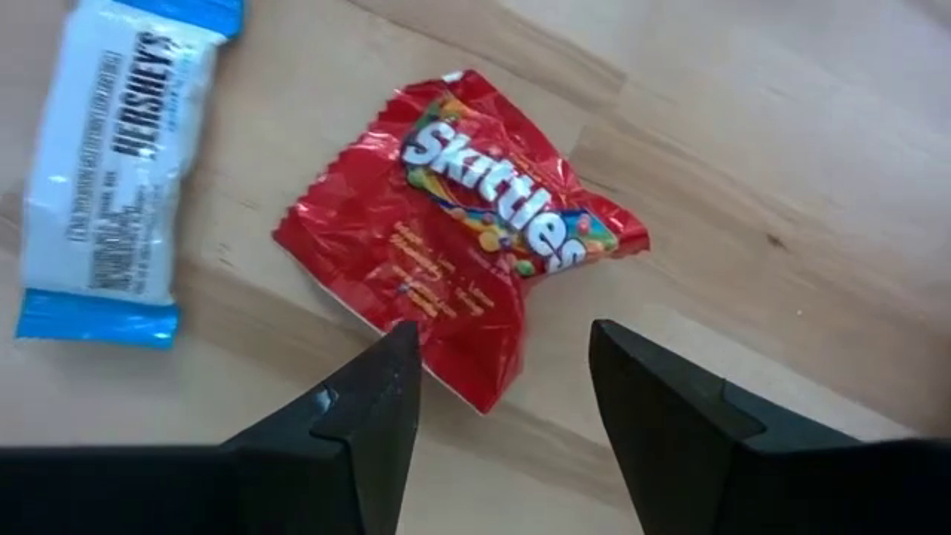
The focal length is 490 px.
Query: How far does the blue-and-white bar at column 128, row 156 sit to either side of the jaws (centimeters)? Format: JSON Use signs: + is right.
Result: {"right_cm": -9.2}
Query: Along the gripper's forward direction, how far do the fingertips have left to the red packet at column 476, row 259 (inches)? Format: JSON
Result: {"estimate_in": 0.7}
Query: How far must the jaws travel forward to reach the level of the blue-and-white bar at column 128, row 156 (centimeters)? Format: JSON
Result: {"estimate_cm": 1.9}
